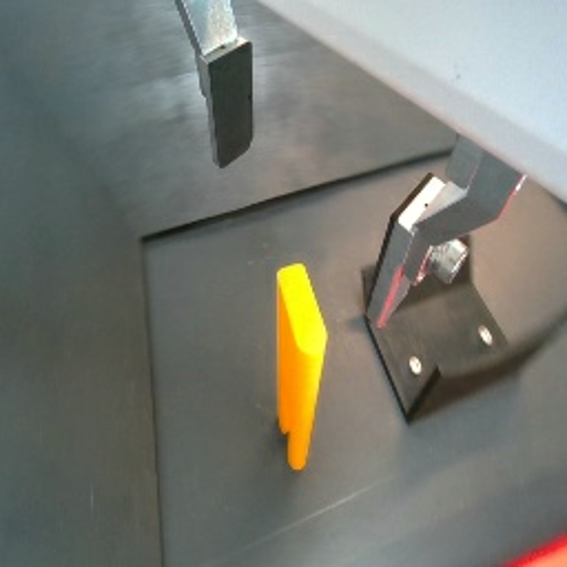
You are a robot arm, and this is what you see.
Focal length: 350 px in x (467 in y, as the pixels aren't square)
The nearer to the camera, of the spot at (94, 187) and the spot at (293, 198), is the spot at (94, 187).
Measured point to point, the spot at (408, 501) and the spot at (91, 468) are 0.234 m apart.
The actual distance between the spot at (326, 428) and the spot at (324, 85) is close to 0.289 m.
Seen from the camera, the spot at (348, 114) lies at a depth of 0.414 m.
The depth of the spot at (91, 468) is 0.234 m.
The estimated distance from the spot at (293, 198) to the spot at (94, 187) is 0.219 m.
